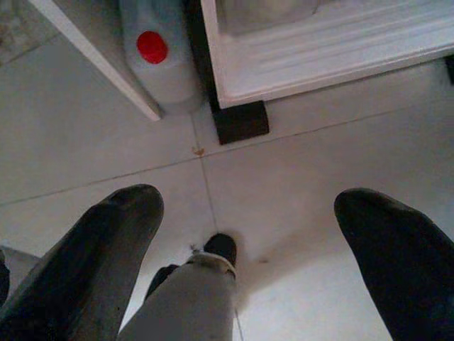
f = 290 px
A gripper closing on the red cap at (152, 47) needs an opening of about 0.034 m.
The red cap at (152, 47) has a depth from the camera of 0.383 m.
